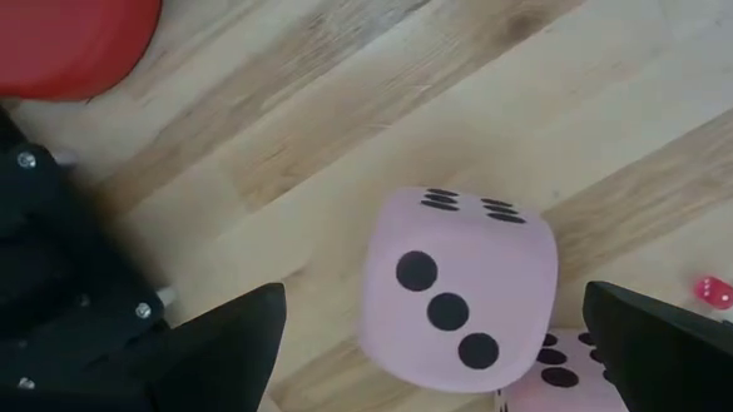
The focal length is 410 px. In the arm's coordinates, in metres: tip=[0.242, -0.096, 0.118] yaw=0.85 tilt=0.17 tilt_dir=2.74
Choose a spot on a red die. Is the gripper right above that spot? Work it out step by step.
Red die: at (714, 289)
Spot straight below the gripper: (436, 252)
Offset right in the picture ≈ 0.158 m
Offset up in the picture ≈ -0.036 m
Picture right, in the arm's axes = (cos(yaw), sin(yaw)) = (cos(0.85), sin(0.85)) = (0.660, 0.751)
Picture up, in the arm's axes = (-sin(yaw), cos(yaw)) = (-0.751, 0.660)
Move = offset right × picture right + offset up × picture up = 0.158 × (0.660, 0.751) + (-0.036) × (-0.751, 0.660) = (0.131, 0.095) m
New position = tip + move = (0.242, -0.096) + (0.131, 0.095) = (0.373, -0.001) m
Distance to move = √(0.131² + 0.095²) = 0.162 m
Lined up (within 0.02 m)? 0.162 ≥ 0.02, so no
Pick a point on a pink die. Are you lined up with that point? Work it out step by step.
Pink die: at (460, 273)
Spot straight below the gripper: (436, 252)
Offset right in the picture ≈ 0.009 m
Offset up in the picture ≈ -0.008 m
Picture right, in the arm's axes = (cos(yaw), sin(yaw)) = (cos(0.85), sin(0.85)) = (0.660, 0.751)
Picture up, in the arm's axes = (-sin(yaw), cos(yaw)) = (-0.751, 0.660)
Move = offset right × picture right + offset up × picture up = 0.009 × (0.660, 0.751) + (-0.008) × (-0.751, 0.660) = (0.012, 0.001) m
New position = tip + move = (0.242, -0.096) + (0.012, 0.001) = (0.254, -0.095) m
Distance to move = √(0.012² + 0.001²) = 0.012 m
Lined up (within 0.02 m)? 0.012 < 0.02, so yes
